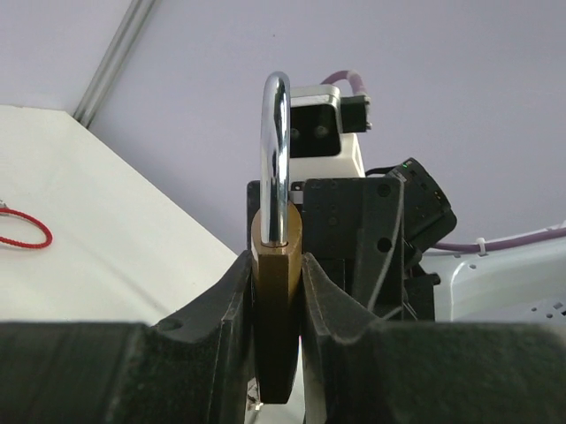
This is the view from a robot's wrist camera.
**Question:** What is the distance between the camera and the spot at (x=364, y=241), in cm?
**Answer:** 18.5

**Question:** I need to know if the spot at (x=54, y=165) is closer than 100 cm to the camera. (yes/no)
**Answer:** yes

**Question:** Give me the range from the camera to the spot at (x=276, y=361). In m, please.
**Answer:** 0.108

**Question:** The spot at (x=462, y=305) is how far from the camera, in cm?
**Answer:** 30.9

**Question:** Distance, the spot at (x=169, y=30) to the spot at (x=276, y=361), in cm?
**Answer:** 75.6

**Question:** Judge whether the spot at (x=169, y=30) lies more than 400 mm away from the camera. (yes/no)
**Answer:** yes

